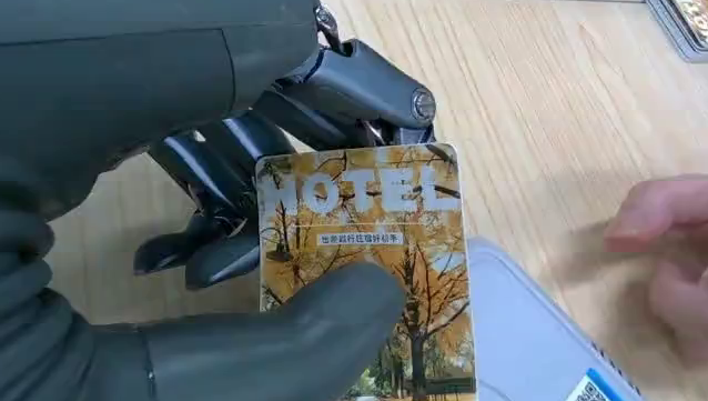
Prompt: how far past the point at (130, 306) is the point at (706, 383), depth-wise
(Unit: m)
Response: 0.034 metres.

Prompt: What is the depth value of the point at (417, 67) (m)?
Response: 0.231 metres.

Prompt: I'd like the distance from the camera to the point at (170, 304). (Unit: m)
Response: 0.152 metres.

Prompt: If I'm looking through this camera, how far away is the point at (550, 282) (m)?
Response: 0.191 metres.

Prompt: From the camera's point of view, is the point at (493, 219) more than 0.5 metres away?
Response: No.

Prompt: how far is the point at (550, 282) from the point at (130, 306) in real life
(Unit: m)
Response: 0.154 metres.

